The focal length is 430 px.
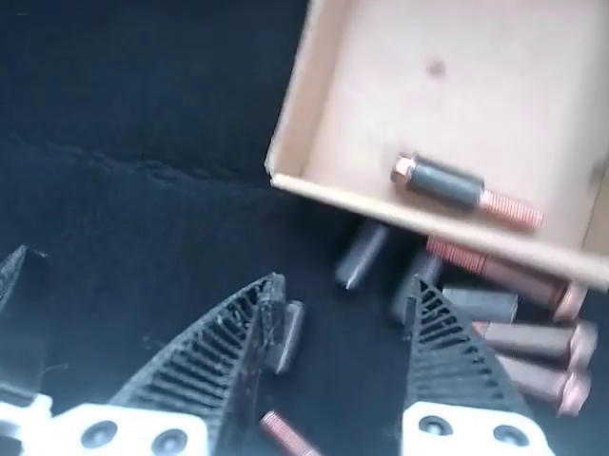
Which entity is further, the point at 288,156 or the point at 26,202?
the point at 26,202

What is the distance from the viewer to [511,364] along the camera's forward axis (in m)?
0.214

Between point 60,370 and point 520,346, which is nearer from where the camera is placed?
point 520,346

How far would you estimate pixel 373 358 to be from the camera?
0.245 meters

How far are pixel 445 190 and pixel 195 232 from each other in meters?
0.158

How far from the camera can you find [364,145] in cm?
25.1

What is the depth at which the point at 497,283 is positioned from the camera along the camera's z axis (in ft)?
0.727

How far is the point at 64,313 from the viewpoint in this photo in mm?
304

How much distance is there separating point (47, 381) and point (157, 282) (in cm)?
11.1

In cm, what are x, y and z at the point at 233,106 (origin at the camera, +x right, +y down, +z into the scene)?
(-4.3, -7.5, 28.2)

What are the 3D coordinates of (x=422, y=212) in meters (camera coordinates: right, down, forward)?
(0.068, -0.005, 0.239)

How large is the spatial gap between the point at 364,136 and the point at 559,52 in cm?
10.9

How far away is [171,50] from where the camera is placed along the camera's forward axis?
29.8 centimetres

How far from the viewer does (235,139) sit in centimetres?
28.0

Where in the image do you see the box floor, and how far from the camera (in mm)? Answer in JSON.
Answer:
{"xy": [447, 85], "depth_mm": 243}

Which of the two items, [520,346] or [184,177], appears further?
[184,177]

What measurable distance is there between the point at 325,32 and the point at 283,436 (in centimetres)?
22.9

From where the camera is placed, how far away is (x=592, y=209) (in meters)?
0.217
